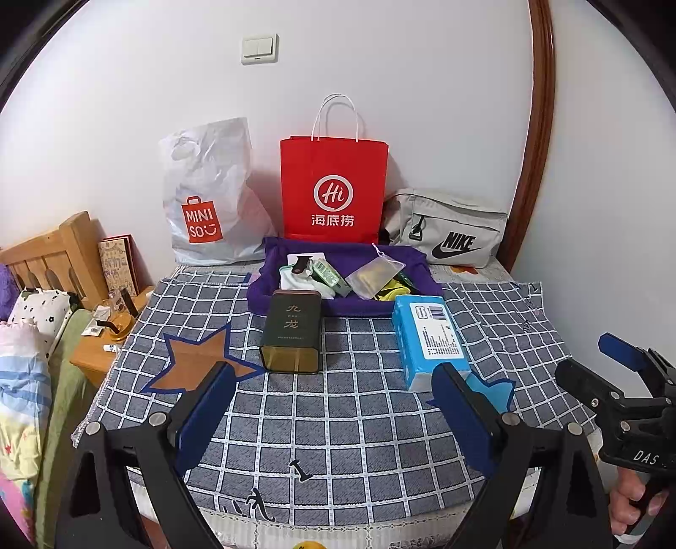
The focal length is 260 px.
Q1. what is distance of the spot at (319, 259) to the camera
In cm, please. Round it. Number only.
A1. 50

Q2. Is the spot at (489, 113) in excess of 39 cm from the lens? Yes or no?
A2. Yes

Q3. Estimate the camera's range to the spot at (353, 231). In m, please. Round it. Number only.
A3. 0.59

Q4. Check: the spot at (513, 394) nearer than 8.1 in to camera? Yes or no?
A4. No

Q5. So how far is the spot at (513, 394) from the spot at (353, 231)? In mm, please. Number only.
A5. 475

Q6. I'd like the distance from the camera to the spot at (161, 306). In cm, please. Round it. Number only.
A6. 44

